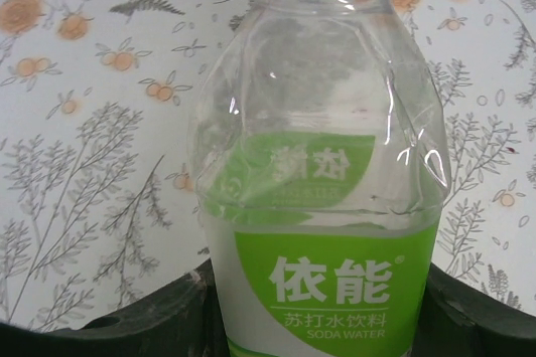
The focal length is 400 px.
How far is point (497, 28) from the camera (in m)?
0.250
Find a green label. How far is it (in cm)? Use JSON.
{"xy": [346, 294], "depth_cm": 8.5}
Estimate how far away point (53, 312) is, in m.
0.205
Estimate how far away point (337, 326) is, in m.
0.090
